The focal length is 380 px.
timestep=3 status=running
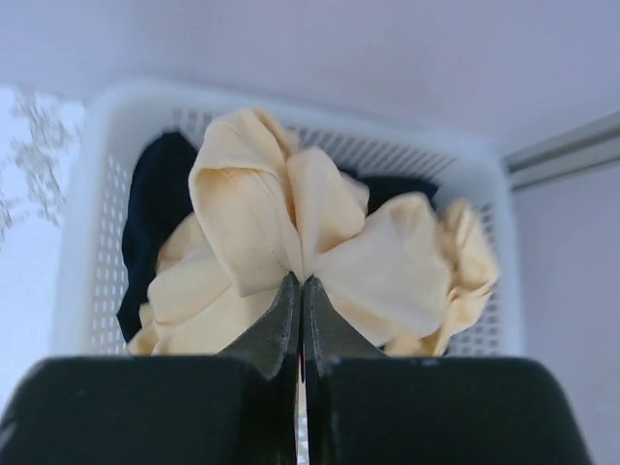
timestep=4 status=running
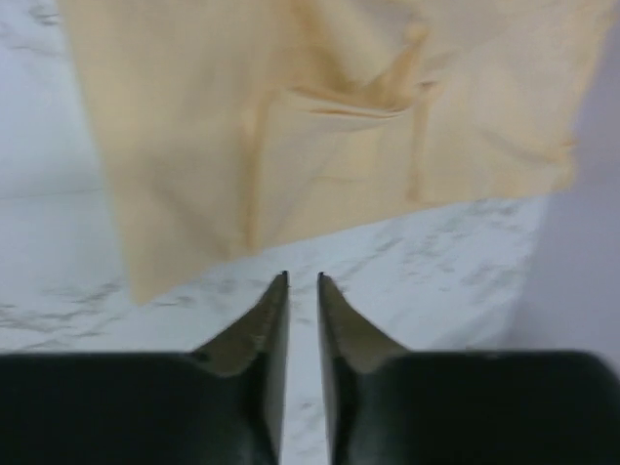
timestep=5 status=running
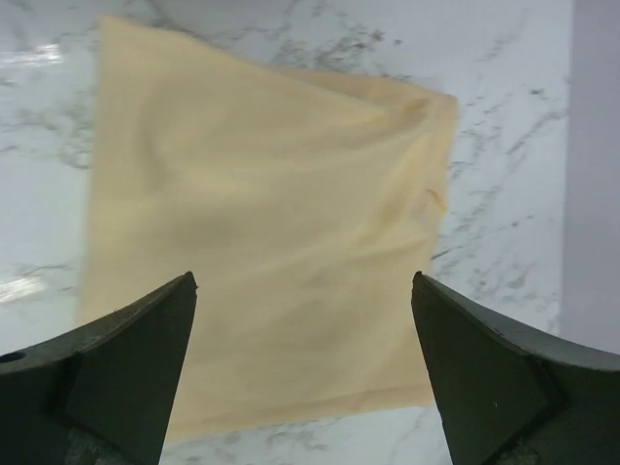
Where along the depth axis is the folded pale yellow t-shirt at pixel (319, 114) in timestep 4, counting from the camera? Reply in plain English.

24.9 centimetres from the camera.

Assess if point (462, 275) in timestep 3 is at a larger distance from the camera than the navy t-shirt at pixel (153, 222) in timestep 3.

yes

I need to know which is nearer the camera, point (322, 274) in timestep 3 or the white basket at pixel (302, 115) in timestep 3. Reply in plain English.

Should be point (322, 274) in timestep 3.

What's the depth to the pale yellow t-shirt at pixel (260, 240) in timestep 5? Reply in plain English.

I'd estimate 26.7 centimetres.

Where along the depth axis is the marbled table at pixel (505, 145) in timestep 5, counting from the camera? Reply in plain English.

Estimated at 37.0 centimetres.

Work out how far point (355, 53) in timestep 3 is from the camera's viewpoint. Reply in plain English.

Looks like 22.6 centimetres.

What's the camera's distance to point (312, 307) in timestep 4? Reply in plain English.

32.6 centimetres.

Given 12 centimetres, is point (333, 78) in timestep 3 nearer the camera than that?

no

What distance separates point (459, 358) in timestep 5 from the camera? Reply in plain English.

The depth is 10.5 centimetres.

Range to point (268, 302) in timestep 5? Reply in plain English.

Point (268, 302) in timestep 5 sits about 27.8 centimetres away.

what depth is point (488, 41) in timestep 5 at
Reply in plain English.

Roughly 33.5 centimetres from the viewpoint.

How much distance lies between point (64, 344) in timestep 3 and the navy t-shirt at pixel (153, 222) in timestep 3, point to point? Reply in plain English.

9.2 centimetres or so.

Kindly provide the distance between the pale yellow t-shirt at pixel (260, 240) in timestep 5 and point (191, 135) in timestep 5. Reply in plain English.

Around 8.3 centimetres.

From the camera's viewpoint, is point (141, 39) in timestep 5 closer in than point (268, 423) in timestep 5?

yes

